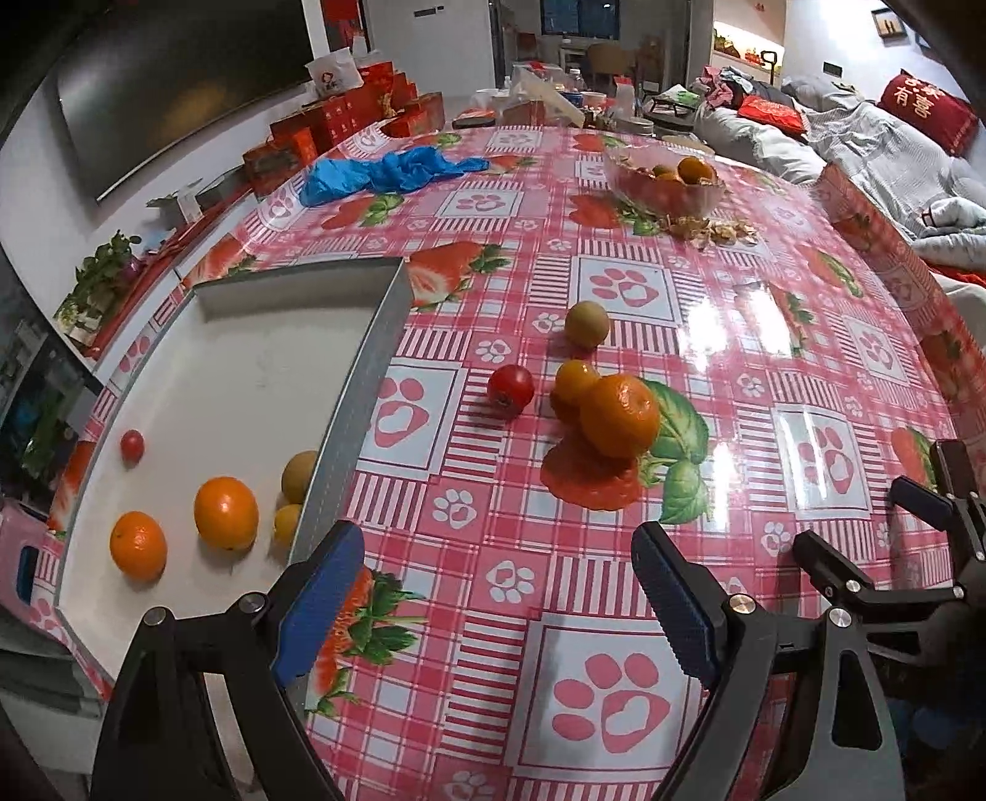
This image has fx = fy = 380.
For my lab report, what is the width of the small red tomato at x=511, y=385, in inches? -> around 0.9 inches
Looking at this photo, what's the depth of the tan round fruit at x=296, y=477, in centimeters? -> around 15.2 centimeters
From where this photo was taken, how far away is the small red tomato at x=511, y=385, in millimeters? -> around 180 millimeters
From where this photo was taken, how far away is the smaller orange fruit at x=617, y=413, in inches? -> around 6.0 inches
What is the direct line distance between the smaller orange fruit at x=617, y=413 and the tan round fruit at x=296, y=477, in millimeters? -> around 143 millimeters
